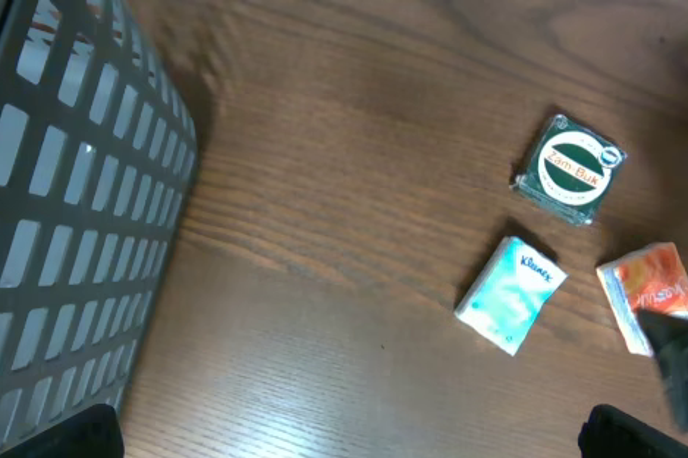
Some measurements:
Suppose the image is cut down the middle and the two halves trade places. Would the part of the grey lattice-walled plastic basket at (35, 151) then sit in the right-hand half? Return JSON. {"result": "yes"}
If you pull the dark green round-labelled Zam-Buk tin at (575, 160) toward the centre of the photo, on which side of it are you, left or right? Return JSON. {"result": "left"}
In the picture, is moving to the grey lattice-walled plastic basket at (35, 151) from the centre a move towards or away from the right edge? Return JSON. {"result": "away from"}
